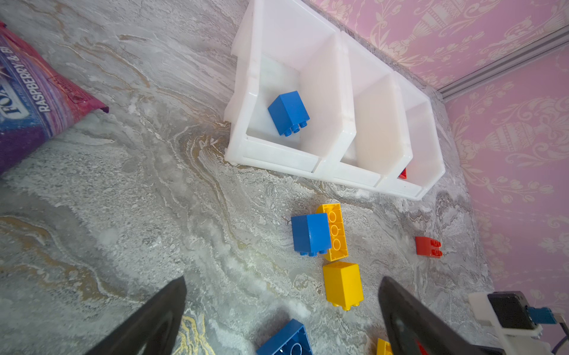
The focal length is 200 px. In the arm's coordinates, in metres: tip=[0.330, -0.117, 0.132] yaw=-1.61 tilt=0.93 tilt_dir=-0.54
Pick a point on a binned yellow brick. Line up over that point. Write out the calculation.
Binned yellow brick: pixel (382, 343)
Spot straight below the gripper: (215, 264)
Error right in the image ≈ 0.217 m
Error up in the image ≈ -0.099 m
Image right, in the arm's axes = (cos(yaw), sin(yaw)) = (cos(-1.61), sin(-1.61)) = (-0.039, -0.999)
Image up, in the arm's axes = (-sin(yaw), cos(yaw)) = (0.999, -0.039)
Move = error right × image right + error up × image up = 0.217 × (-0.039, -0.999) + (-0.099) × (0.999, -0.039) = (-0.107, -0.213) m
New position = tip + move = (0.330, -0.117) + (-0.107, -0.213) = (0.223, -0.330) m
Distance to move = √((-0.107)² + (-0.213)²) = 0.238 m
Lined up before moving (within 0.02 m)? 0.238 ≥ 0.02, so no
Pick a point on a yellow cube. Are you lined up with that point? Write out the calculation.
Yellow cube: pixel (342, 280)
Spot straight below the gripper: (215, 264)
Error right in the image ≈ 0.138 m
Error up in the image ≈ -0.021 m
Image right, in the arm's axes = (cos(yaw), sin(yaw)) = (cos(-1.61), sin(-1.61)) = (-0.039, -0.999)
Image up, in the arm's axes = (-sin(yaw), cos(yaw)) = (0.999, -0.039)
Move = error right × image right + error up × image up = 0.138 × (-0.039, -0.999) + (-0.021) × (0.999, -0.039) = (-0.026, -0.137) m
New position = tip + move = (0.330, -0.117) + (-0.026, -0.137) = (0.304, -0.254) m
Distance to move = √((-0.026)² + (-0.137)²) = 0.139 m
Lined up (within 0.02 m)? 0.139 ≥ 0.02, so no
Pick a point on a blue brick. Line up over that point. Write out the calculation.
Blue brick: pixel (311, 230)
Spot straight below the gripper: (215, 264)
Error right in the image ≈ 0.094 m
Error up in the image ≈ 0.032 m
Image right, in the arm's axes = (cos(yaw), sin(yaw)) = (cos(-1.61), sin(-1.61)) = (-0.039, -0.999)
Image up, in the arm's axes = (-sin(yaw), cos(yaw)) = (0.999, -0.039)
Move = error right × image right + error up × image up = 0.094 × (-0.039, -0.999) + 0.032 × (0.999, -0.039) = (0.028, -0.095) m
New position = tip + move = (0.330, -0.117) + (0.028, -0.095) = (0.358, -0.212) m
Distance to move = √(0.028² + (-0.095)²) = 0.099 m
Lined up before moving (within 0.02 m)? 0.099 ≥ 0.02, so no
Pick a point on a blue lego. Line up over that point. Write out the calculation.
Blue lego: pixel (289, 115)
Spot straight below the gripper: (215, 264)
Error right in the image ≈ 0.063 m
Error up in the image ≈ 0.156 m
Image right, in the arm's axes = (cos(yaw), sin(yaw)) = (cos(-1.61), sin(-1.61)) = (-0.039, -0.999)
Image up, in the arm's axes = (-sin(yaw), cos(yaw)) = (0.999, -0.039)
Move = error right × image right + error up × image up = 0.063 × (-0.039, -0.999) + 0.156 × (0.999, -0.039) = (0.153, -0.069) m
New position = tip + move = (0.330, -0.117) + (0.153, -0.069) = (0.483, -0.186) m
Distance to move = √(0.153² + (-0.069)²) = 0.168 m
Lined up before moving (within 0.02 m)? 0.168 ≥ 0.02, so no
